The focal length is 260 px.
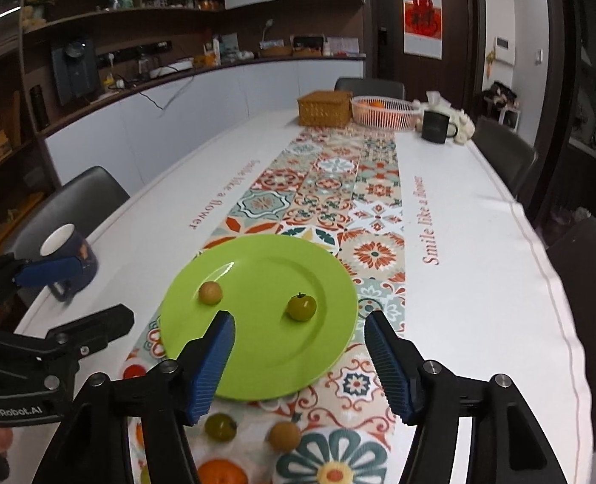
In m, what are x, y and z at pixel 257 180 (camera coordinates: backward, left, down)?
(-0.528, 0.084, -0.127)

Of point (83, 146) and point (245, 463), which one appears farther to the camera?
point (83, 146)

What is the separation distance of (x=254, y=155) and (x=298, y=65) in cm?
138.2

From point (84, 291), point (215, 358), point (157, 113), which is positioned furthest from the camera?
point (157, 113)

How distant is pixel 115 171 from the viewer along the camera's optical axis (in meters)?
0.90

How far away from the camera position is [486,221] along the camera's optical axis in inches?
15.35

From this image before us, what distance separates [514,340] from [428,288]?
0.14 metres

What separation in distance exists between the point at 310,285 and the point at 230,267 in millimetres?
105

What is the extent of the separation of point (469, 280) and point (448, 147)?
567 millimetres

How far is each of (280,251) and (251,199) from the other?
0.568 feet

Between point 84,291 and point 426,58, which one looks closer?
point 84,291

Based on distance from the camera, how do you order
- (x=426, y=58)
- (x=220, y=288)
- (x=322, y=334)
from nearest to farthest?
1. (x=322, y=334)
2. (x=220, y=288)
3. (x=426, y=58)

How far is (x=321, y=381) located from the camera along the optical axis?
0.718ft

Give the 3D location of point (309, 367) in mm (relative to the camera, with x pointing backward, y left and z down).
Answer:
(-215, -10, 112)

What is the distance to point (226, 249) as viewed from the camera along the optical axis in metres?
0.34

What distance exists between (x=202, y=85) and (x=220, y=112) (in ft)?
0.83

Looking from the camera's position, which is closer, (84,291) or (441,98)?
(84,291)

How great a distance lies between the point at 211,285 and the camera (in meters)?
0.28

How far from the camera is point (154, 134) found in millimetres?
1059

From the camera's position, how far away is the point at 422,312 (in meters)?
0.27

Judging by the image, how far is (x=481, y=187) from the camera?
487 millimetres

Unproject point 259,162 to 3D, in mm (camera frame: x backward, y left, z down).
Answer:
(-599, 91, -188)

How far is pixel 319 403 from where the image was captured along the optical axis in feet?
0.67
